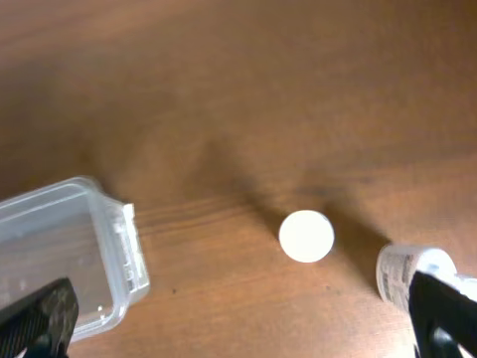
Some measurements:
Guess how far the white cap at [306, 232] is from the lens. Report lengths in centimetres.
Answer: ~21.8 cm
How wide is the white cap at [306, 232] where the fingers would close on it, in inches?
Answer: ~1.4 in
